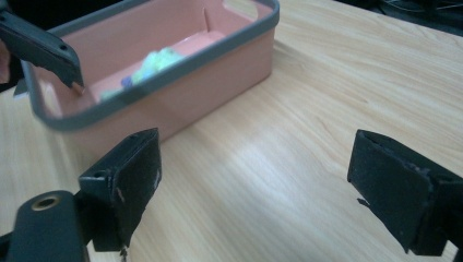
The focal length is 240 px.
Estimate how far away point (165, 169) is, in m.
0.25
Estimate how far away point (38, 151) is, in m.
0.29
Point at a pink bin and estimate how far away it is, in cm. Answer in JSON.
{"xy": [218, 31], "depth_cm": 39.8}
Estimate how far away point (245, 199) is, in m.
0.22
